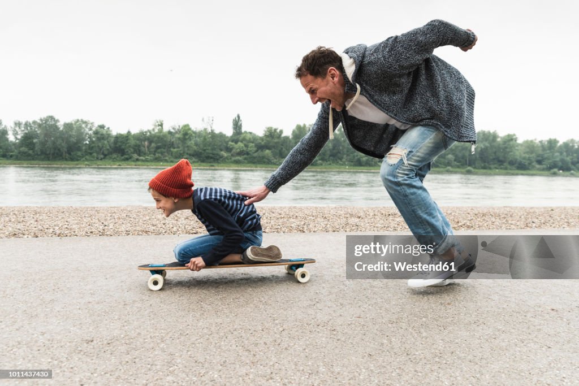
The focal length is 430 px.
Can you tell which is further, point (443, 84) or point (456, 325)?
point (443, 84)

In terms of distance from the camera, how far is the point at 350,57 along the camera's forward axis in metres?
2.81

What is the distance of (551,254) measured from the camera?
4383 mm

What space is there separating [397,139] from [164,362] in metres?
2.13

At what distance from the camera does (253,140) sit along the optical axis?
74.1 m

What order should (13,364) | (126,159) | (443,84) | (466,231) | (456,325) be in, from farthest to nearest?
(126,159), (466,231), (443,84), (456,325), (13,364)

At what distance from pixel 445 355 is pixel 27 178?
2861 cm

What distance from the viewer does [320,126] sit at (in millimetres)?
3346

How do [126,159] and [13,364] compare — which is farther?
[126,159]

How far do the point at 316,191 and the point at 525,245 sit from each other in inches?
592

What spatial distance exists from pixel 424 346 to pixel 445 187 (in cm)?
2435

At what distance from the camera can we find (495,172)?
2596 inches

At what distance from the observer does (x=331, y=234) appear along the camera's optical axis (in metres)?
5.55

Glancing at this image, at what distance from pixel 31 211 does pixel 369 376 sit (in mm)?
7996

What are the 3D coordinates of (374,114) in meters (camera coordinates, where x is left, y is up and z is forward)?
(-0.57, 0.53, 2.95)

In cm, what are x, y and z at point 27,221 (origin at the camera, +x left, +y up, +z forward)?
(391, -42, 649)

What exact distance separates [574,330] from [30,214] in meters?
7.89

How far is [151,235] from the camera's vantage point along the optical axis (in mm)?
5348

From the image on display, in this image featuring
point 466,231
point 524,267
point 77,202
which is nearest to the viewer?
point 524,267

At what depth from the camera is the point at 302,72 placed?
2.82 metres

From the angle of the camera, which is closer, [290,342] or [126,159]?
[290,342]

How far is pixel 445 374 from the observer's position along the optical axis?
182cm

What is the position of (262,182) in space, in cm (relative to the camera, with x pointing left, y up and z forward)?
(164, 64, 2605)
